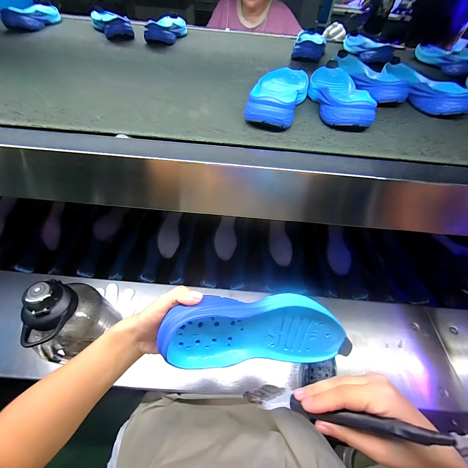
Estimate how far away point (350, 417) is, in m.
0.200
